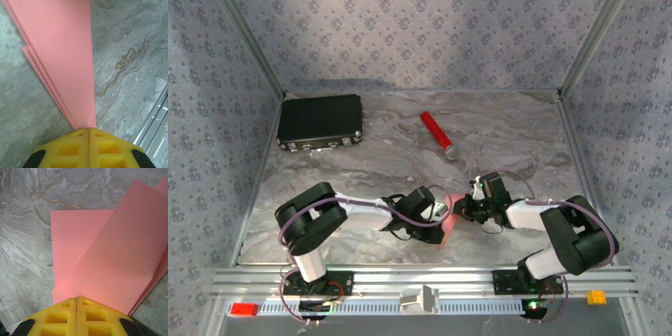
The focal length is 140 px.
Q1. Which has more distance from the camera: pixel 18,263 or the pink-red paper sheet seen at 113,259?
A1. Pixel 18,263.

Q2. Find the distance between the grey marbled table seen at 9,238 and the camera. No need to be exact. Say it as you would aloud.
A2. Seventeen centimetres.

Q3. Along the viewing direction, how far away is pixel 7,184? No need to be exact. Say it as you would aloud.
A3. Fourteen centimetres.

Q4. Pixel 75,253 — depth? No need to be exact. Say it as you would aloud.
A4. Nine centimetres.

